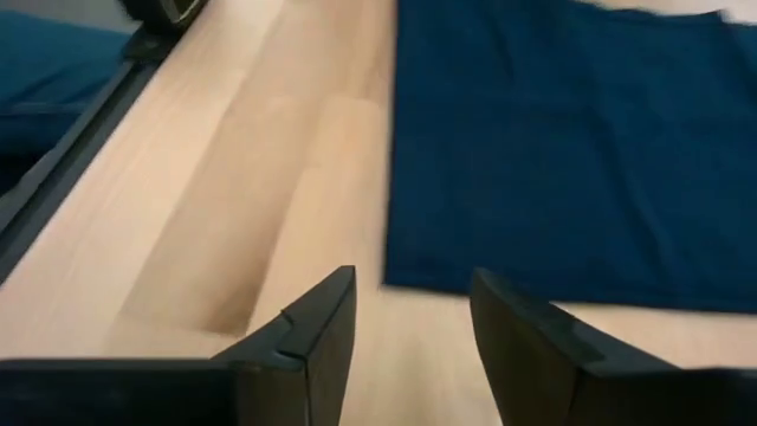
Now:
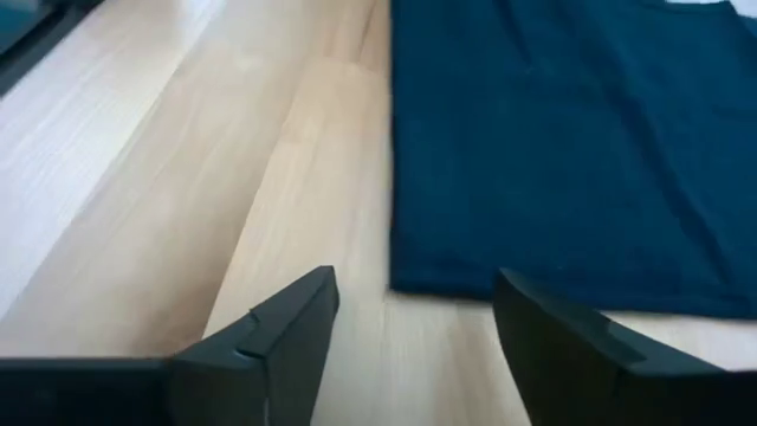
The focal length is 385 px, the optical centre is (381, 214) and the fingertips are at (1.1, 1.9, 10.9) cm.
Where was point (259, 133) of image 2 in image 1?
[290, 160]
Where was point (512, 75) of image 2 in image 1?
[497, 100]
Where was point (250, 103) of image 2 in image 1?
[282, 136]
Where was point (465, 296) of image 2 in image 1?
[444, 290]
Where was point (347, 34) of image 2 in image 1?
[358, 73]
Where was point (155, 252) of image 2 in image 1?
[216, 256]
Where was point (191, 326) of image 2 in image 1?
[241, 312]
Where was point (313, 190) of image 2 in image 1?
[330, 205]
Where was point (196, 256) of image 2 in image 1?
[245, 259]
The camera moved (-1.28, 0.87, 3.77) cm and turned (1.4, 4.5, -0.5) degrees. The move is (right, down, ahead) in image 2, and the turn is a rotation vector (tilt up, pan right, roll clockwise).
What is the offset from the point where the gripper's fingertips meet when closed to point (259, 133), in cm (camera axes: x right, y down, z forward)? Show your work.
Same point in image 1: (290, 160)
Lens distortion: small
Corrected for the turn = (290, 160) rotated by (-1.4, -4.5, 0.5) degrees = (258, 168)
Shift in y = 168 - 133 = 35 px
Pixels from centre = 168 - 214 = -46 px
Depth = (focal length · move down - pixels from centre · move ahead) / shift = (385 · 0.87 - (-46) · 3.77) / 35 = (334.95 - (-173.42)) / 35 = 508.37 / 35 = 14.5 cm
Right of the camera = (x - centre x) · depth / focal length = (259 - 381) · 14.5 / 385 = -4.6 cm
Down from the camera = (y - centre y) · depth / focal length = (133 - 214) · 14.5 / 385 = -3.1 cm
From the fingertips = (right, down, depth) - fingertips = (-4.6, -3.1, 14.5) - (1.1, 1.9, 10.9) = (-5.7, -5.0, 3.6) cm
If I closed now, would that point be between the fingertips? no
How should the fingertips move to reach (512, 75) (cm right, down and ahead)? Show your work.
Same point in image 1: (497, 100)
Lens distortion: small
Corrected for the turn = (497, 100) rotated by (-1.4, -4.5, 0.5) degrees = (465, 113)
Shift in x = 465 - 512 = -47 px
Pixels from centre = 465 - 381 = 84 px
Depth = (focal length · move right - pixels from centre · move ahead) / shift = (385 · (-1.28) - 84 · 3.77) / (-47) = (-492.8 - 316.68) / (-47) = -809.48 / (-47) = 17.2 cm
Right of the camera = (x - centre x) · depth / focal length = (512 - 381) · 17.2 / 385 = 5.9 cm
Down from the camera = (y - centre y) · depth / focal length = (75 - 214) · 17.2 / 385 = -6.2 cm
From the fingertips = (right, down, depth) - fingertips = (5.9, -6.2, 17.2) - (1.1, 1.9, 10.9) = (4.8, -8.1, 6.3) cm
If I closed now, would that point be between the fingertips? no
